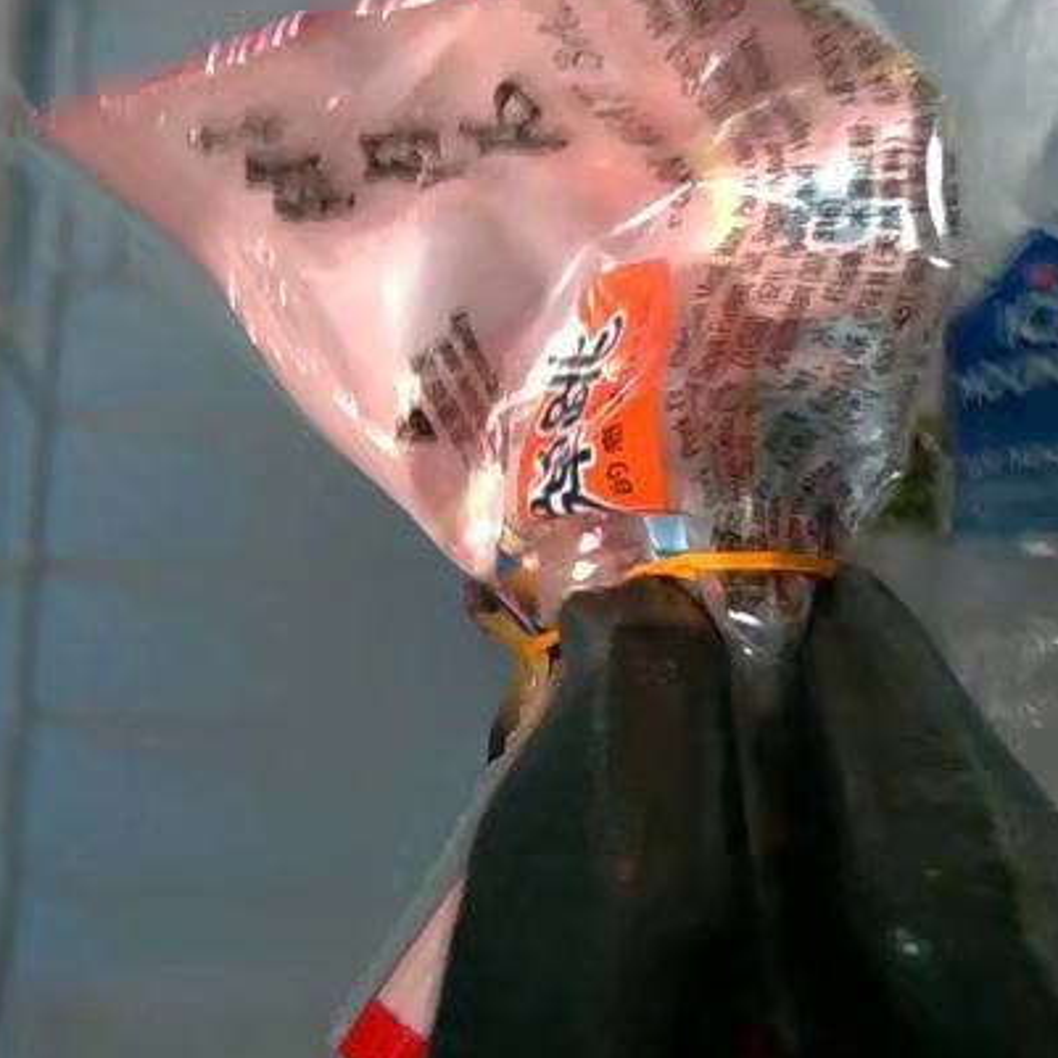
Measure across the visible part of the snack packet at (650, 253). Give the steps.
Physical size ≈ 7.0 cm
Opposite edges: (281, 380), (950, 151)
Size in the image = sqrt((950 - 281)^2 + (380 - 151)^2) = 707 px
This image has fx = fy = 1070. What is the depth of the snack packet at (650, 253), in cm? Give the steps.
Distance from the camera = focal length * physical size / size in the image = 1070 * 7.0 / 707 = 10.6 cm
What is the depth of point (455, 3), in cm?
10.4
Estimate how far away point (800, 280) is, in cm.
9.5
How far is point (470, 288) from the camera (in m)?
0.107
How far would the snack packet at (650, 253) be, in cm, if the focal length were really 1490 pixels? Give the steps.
Distance from the camera = focal length * physical size / size in the image = 1490 * 7.0 / 707 = 14.8 cm
